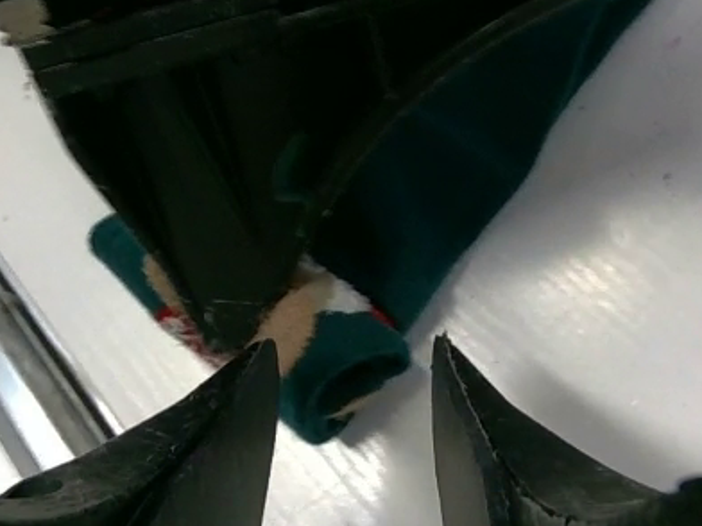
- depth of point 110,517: 63 mm.
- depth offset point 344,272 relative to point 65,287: -46 mm.
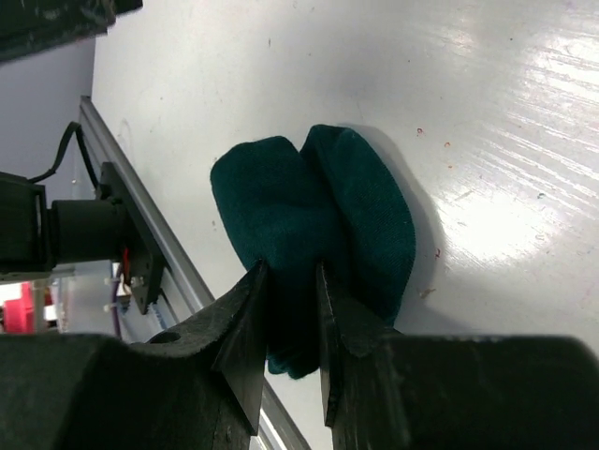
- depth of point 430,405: 30 mm.
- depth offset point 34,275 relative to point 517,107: 214 mm.
